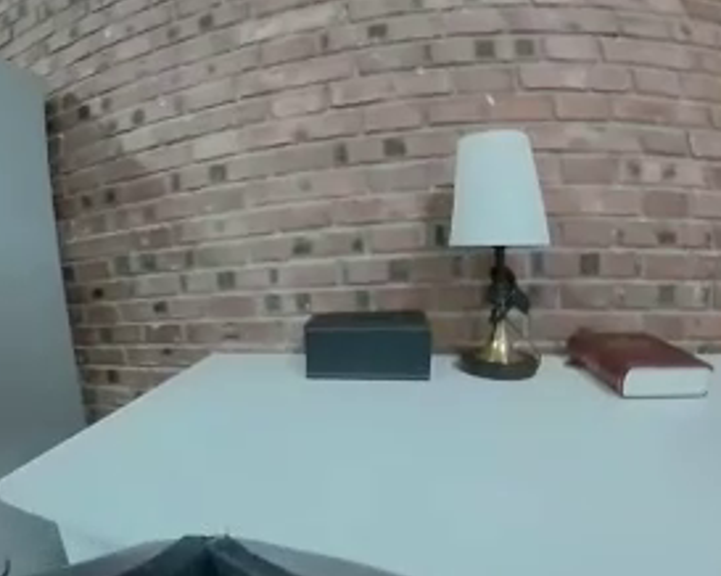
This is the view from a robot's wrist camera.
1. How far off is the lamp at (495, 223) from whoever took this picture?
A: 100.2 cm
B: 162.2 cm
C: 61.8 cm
C
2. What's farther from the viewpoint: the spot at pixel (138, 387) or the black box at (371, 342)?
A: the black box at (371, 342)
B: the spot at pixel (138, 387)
B
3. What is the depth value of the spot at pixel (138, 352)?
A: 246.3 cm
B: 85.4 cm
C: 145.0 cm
B
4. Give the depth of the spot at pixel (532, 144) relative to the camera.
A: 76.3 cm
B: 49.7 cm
A
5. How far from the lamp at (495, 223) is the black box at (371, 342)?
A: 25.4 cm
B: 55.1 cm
A
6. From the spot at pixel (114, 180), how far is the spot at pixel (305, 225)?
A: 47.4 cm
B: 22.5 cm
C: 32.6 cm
A
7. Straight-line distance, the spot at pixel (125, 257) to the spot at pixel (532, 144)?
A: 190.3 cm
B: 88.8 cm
B
